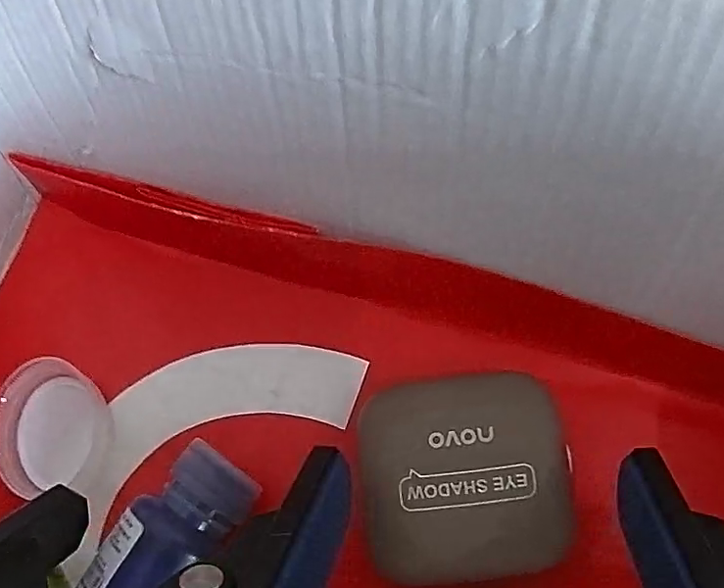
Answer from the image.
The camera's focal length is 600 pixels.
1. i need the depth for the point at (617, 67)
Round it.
8 centimeters.
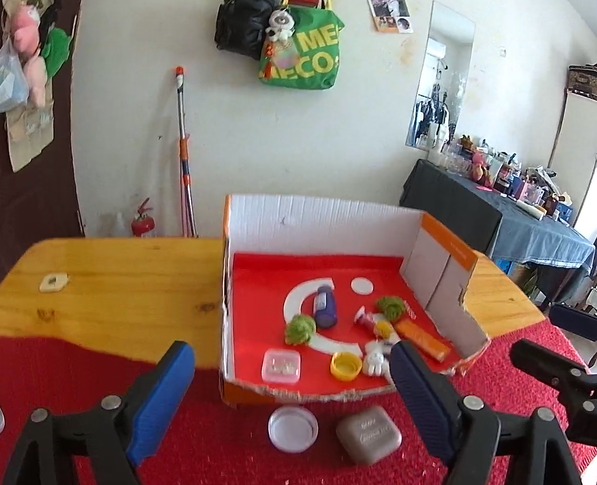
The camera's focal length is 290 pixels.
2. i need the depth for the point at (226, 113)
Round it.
119 centimeters.
